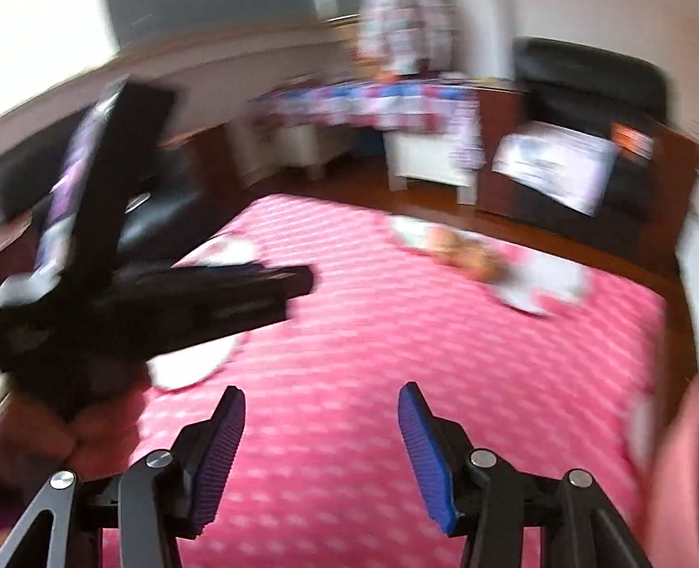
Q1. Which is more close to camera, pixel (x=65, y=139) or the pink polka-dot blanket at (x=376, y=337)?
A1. the pink polka-dot blanket at (x=376, y=337)

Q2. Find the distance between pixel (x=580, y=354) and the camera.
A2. 23.1 centimetres

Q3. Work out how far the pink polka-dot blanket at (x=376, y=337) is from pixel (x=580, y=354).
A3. 17.4 centimetres

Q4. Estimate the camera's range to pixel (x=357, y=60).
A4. 162.1 centimetres

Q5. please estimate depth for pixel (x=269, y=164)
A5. 210.5 centimetres

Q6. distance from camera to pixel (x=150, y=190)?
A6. 117.6 centimetres

